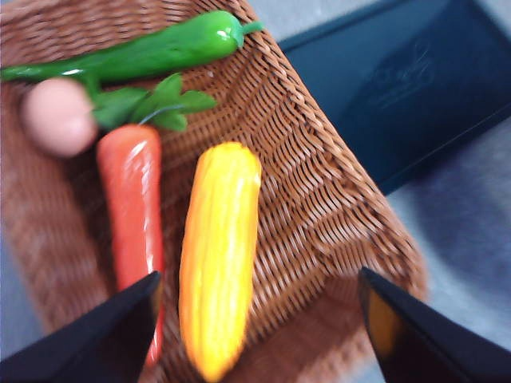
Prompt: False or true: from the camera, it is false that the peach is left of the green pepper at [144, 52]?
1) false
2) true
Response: 1

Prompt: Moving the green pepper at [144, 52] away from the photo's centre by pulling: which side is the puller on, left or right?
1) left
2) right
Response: 1

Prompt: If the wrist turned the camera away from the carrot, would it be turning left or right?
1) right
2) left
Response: 1

